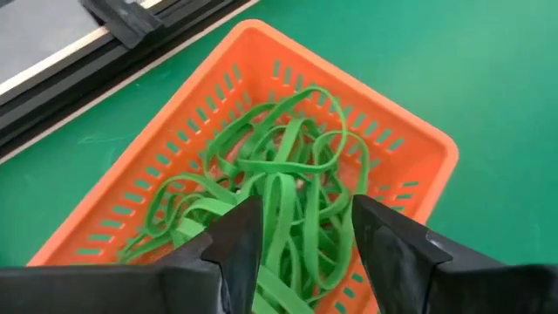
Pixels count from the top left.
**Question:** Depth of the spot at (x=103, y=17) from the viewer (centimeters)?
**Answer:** 17.1 cm

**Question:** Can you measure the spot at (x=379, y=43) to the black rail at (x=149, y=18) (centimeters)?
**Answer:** 15.7 cm

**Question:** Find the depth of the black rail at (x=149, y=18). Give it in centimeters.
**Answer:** 17.6 cm

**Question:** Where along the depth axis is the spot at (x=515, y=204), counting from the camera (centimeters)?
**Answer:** 17.5 cm

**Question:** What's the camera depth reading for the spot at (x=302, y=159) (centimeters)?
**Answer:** 15.1 cm

